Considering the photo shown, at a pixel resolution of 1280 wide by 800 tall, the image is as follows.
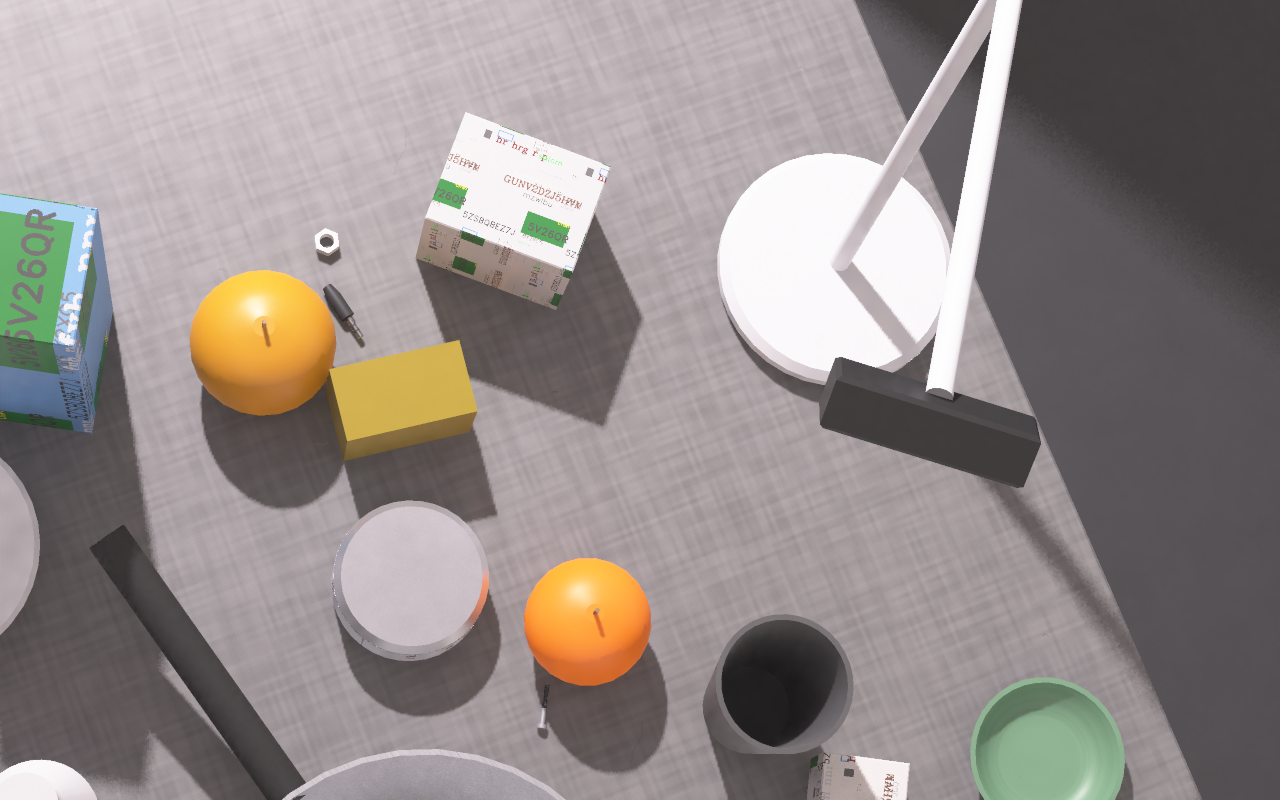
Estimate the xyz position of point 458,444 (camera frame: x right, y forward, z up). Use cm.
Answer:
(-10.2, 157.4, -2.5)

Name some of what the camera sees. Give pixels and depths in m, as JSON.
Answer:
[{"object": "nut", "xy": [326, 234], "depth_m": 1.585}, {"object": "cup", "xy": [778, 687], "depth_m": 1.565}]

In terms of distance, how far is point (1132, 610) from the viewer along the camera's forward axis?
8.051 ft

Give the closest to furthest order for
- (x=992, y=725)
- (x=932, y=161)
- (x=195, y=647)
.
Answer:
1. (x=195, y=647)
2. (x=992, y=725)
3. (x=932, y=161)

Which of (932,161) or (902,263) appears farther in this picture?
(932,161)

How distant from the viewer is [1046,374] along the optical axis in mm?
2492

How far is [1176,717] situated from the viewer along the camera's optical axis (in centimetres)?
243.8

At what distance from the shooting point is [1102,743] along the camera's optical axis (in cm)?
157.8

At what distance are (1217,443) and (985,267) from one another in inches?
10.25

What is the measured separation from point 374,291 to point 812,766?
14.34 inches

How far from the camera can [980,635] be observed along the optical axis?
159.3 centimetres

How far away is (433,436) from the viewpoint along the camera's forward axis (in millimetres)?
1562

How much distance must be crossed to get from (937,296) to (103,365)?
1.563 ft

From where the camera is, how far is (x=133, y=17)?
1.60m

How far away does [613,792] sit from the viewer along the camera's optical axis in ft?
5.06

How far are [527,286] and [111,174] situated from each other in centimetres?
24.4

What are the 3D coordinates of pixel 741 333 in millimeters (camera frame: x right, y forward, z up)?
(58, 1604, 38)

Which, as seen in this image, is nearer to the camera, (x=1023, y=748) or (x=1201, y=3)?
(x=1023, y=748)
